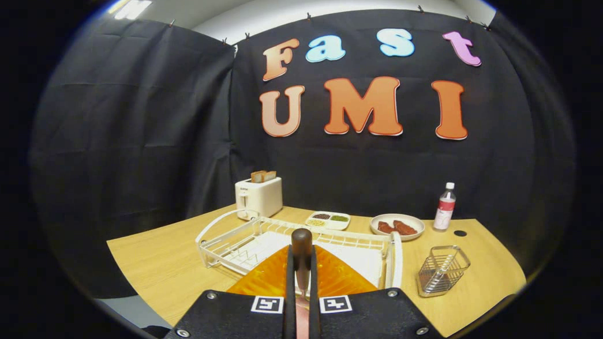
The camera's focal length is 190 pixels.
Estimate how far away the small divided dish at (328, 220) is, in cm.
66.5
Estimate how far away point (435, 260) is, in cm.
21.4
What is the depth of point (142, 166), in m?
0.656
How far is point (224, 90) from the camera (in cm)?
100.5
